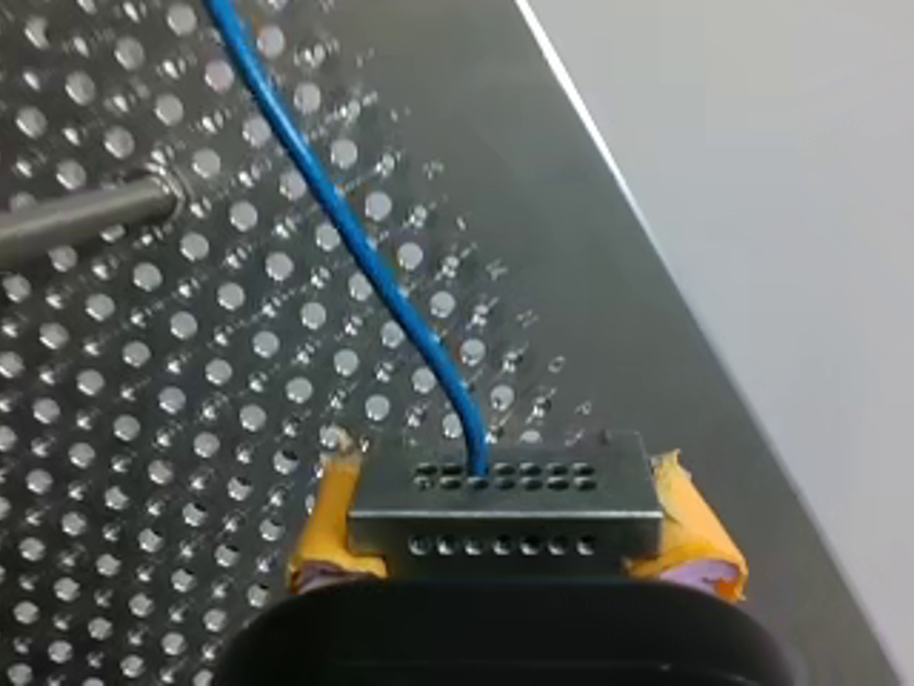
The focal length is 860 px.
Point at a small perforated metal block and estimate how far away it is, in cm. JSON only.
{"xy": [558, 515], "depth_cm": 10.7}
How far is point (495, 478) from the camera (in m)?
0.115
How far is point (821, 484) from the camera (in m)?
0.316
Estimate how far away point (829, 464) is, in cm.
31.4
